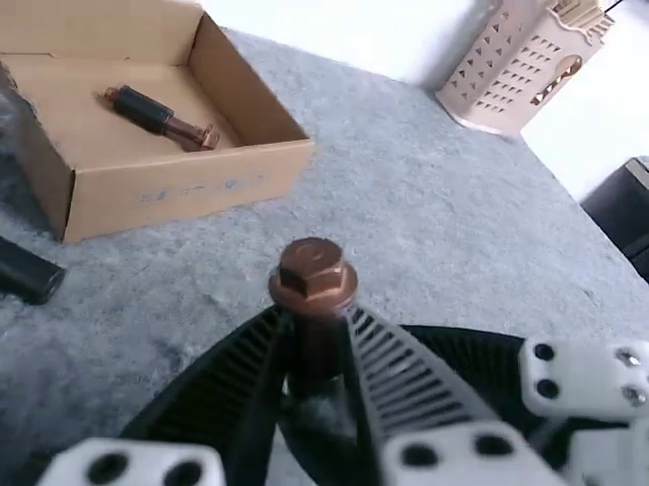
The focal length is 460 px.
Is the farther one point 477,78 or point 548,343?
point 477,78

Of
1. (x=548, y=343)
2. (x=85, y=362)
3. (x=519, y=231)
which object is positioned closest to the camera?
(x=548, y=343)

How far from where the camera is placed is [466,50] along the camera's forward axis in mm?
615

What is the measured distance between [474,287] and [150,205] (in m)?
0.256

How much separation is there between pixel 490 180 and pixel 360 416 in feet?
1.649

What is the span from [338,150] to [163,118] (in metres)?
0.162

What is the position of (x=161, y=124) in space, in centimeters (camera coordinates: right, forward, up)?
(-10.3, 29.4, 7.7)

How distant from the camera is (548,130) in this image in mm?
789

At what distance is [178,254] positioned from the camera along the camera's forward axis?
0.249 metres

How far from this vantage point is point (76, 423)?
0.174 metres

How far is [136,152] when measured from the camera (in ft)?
0.923

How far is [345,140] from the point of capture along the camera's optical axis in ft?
1.401

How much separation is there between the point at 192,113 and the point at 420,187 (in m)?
0.220

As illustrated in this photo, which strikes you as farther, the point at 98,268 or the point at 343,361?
the point at 98,268

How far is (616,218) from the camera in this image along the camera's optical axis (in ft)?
3.611

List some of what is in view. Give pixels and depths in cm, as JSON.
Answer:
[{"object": "pale perforated holder", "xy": [518, 61], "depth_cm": 57.1}]

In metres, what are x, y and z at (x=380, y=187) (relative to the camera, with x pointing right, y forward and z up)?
(0.051, 0.402, 0.049)

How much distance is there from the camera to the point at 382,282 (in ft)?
1.035
